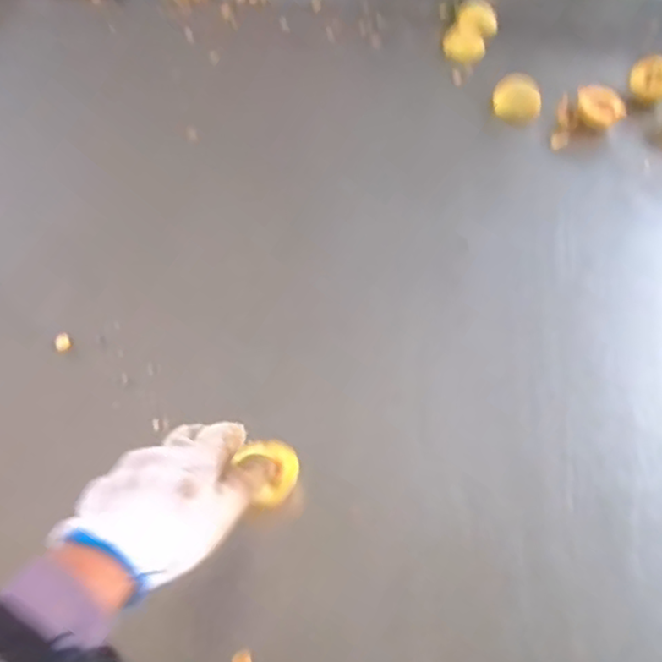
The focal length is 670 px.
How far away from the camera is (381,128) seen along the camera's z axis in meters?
0.796

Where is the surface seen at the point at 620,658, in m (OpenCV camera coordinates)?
(0.189, 0.215, 0.432)

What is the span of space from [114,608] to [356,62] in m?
0.809

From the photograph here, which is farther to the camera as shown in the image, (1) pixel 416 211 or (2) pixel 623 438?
(1) pixel 416 211

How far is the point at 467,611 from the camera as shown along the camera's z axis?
0.477 meters

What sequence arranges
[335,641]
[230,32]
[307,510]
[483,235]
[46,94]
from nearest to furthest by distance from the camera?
[335,641] → [307,510] → [483,235] → [46,94] → [230,32]

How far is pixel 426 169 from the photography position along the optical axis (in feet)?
2.466

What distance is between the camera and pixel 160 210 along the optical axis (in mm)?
708

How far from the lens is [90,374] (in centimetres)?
60.4

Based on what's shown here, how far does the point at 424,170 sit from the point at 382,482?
0.370 meters

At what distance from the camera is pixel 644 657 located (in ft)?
1.404

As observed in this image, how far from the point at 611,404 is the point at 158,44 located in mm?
773

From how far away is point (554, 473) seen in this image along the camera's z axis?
535 millimetres

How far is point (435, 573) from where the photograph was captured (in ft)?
1.637

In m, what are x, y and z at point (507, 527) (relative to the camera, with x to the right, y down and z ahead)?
(0.136, 0.152, 0.511)

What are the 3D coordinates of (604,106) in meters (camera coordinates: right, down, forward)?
(0.346, -0.283, 0.851)

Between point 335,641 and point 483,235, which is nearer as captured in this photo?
point 335,641

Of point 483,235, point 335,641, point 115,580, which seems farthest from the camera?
point 483,235

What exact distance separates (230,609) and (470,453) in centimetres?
22.5

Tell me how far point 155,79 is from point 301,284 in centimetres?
41.1

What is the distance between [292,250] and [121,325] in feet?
0.600

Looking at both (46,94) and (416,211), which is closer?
(416,211)

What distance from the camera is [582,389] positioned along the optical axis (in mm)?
594
